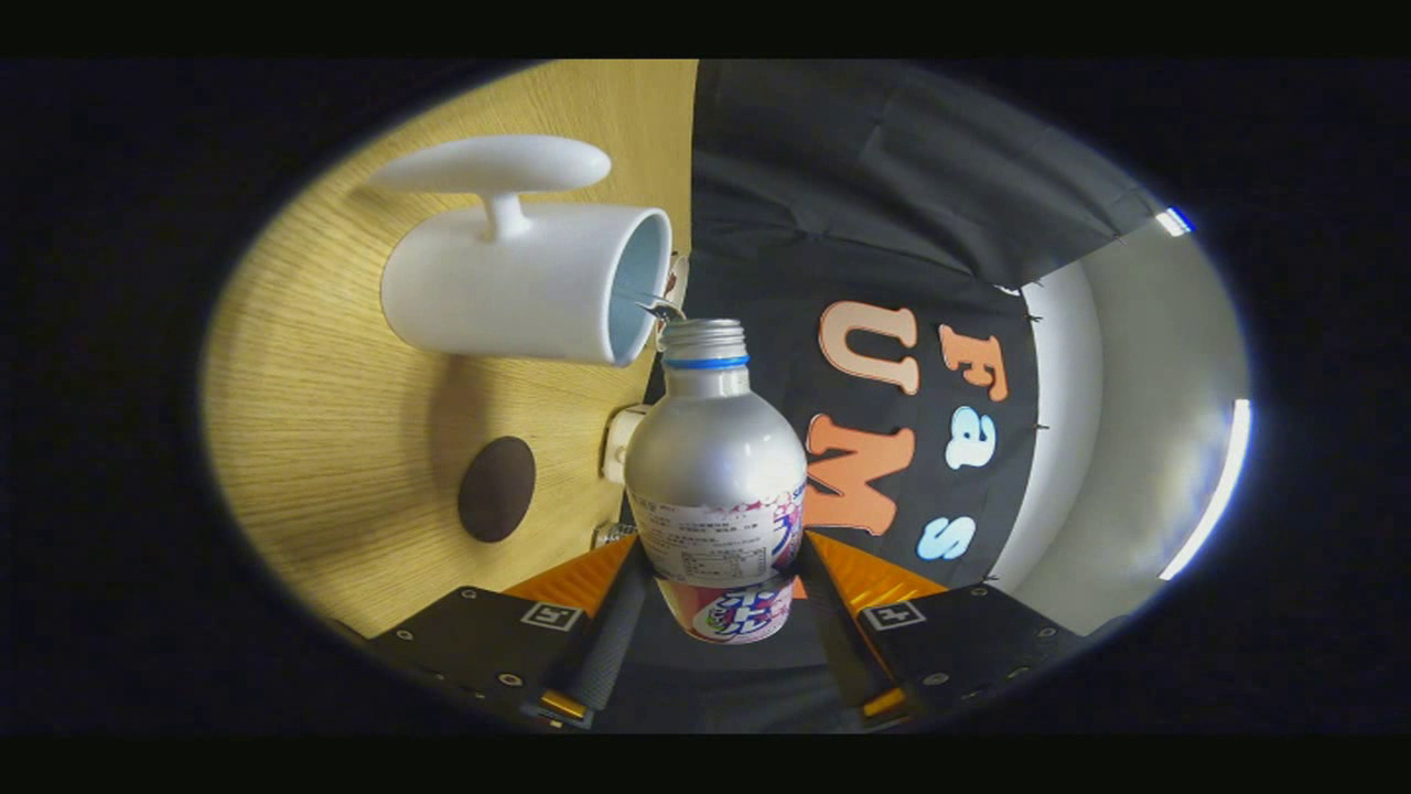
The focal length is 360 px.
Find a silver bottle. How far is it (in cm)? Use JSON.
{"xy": [717, 452], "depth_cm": 10.0}
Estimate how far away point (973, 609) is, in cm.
6.2
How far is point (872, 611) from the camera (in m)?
0.073
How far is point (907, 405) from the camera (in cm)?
81.8
